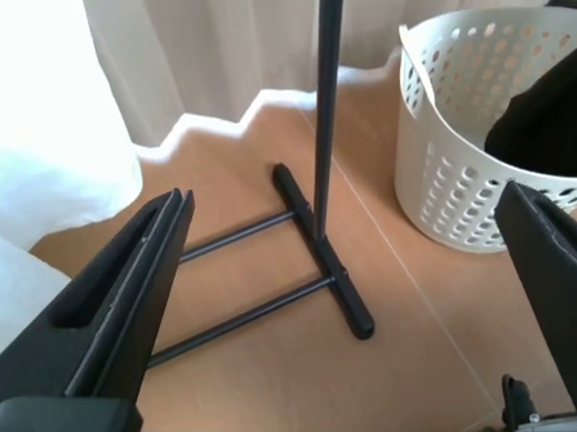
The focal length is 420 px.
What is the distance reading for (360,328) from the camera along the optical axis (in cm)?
76.0

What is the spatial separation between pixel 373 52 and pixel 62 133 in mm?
851

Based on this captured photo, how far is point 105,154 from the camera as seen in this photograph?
0.49m

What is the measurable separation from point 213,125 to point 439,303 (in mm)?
662

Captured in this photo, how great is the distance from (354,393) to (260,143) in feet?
1.95

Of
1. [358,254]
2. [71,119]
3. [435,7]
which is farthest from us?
[435,7]

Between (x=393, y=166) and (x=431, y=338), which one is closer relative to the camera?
(x=431, y=338)

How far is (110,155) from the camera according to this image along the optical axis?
50.1 cm

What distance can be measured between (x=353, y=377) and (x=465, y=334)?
0.746ft

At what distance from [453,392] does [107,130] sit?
0.68 meters

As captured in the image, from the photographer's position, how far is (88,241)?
2.977 ft

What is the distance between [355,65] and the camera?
3.594 ft

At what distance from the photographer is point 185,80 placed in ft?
3.02

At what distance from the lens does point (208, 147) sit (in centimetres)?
102.4

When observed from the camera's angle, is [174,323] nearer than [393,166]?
Yes

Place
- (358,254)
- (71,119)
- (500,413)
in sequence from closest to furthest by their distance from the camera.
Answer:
(71,119) < (500,413) < (358,254)

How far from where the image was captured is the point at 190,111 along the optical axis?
1.00 m

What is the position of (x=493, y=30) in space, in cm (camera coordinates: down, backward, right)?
(-35.0, -77.3, 38.6)

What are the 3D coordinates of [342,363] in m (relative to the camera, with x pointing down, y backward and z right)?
(0.266, -0.760, 0.098)

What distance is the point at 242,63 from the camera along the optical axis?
0.94 m

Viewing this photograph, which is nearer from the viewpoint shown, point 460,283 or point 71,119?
point 71,119

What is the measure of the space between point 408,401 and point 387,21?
2.780 feet

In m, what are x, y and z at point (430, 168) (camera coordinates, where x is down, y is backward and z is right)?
(-0.078, -0.676, 0.230)
